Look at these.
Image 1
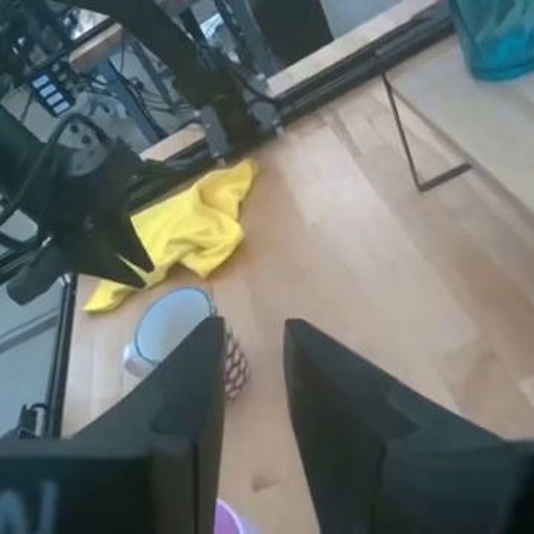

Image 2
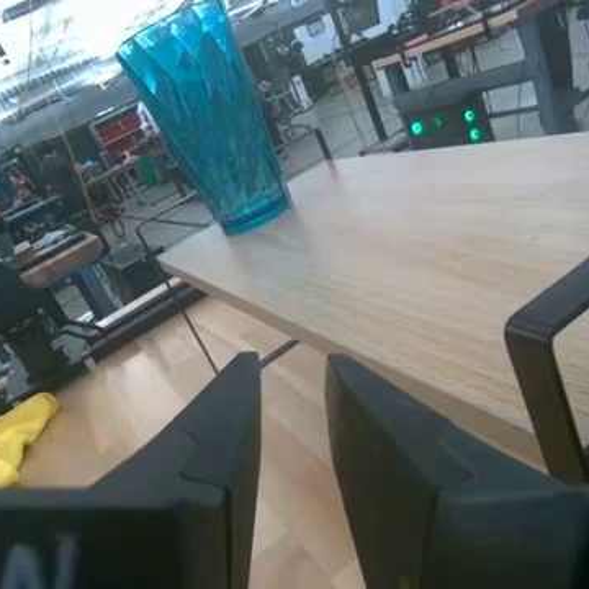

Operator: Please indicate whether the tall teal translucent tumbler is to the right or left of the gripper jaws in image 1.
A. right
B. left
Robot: A
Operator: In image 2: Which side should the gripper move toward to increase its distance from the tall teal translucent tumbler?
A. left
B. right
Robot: B
